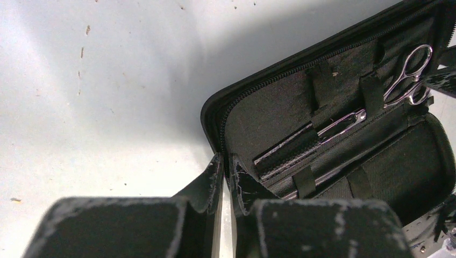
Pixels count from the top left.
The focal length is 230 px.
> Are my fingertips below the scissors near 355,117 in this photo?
yes
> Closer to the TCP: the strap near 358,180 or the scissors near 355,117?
the scissors
